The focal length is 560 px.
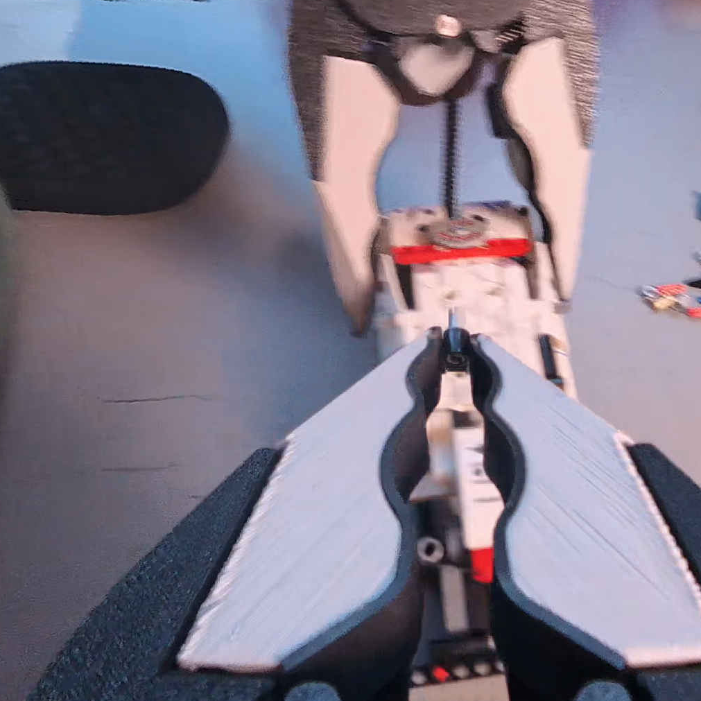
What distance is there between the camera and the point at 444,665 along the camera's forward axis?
0.202m

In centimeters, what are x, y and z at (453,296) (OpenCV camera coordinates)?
(4.2, -1.9, 20.7)

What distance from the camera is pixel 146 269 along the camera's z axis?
354 millimetres

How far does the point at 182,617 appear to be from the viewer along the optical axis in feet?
0.233

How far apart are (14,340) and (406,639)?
32.0cm

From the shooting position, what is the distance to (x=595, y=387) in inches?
10.50

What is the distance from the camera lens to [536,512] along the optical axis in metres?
0.077

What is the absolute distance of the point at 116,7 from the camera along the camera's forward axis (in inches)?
20.52

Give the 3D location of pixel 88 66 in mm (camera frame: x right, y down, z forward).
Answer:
(-165, -187, 441)

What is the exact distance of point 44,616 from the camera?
0.249 m

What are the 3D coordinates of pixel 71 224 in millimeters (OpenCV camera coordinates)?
(-156, -71, 382)

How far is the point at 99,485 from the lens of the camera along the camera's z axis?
0.917 ft

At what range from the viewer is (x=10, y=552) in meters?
0.268
